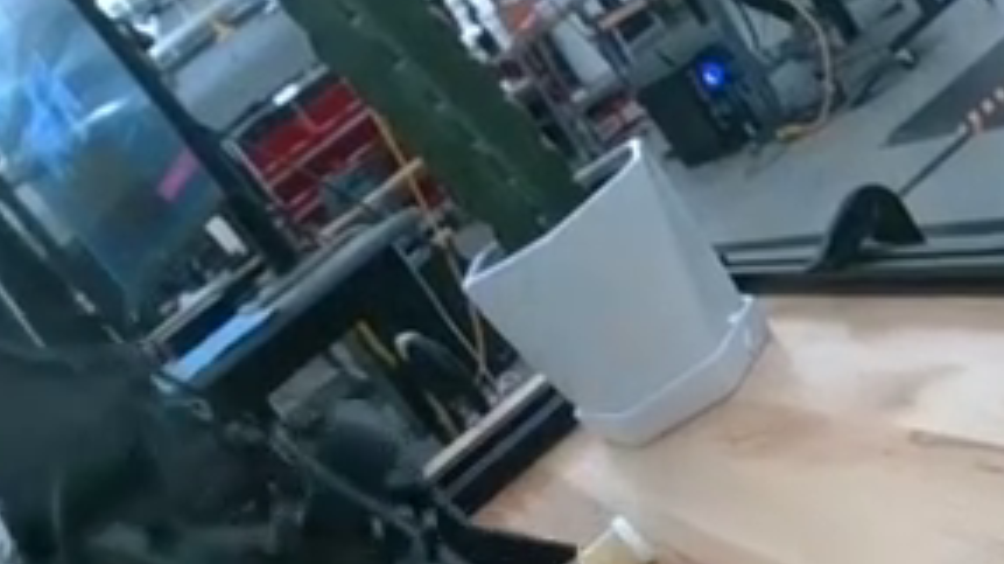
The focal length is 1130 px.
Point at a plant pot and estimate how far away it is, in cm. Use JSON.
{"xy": [613, 303], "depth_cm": 64.8}
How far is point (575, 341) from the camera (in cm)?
66.3
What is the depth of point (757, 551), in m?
0.50
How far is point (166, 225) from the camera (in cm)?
133.1
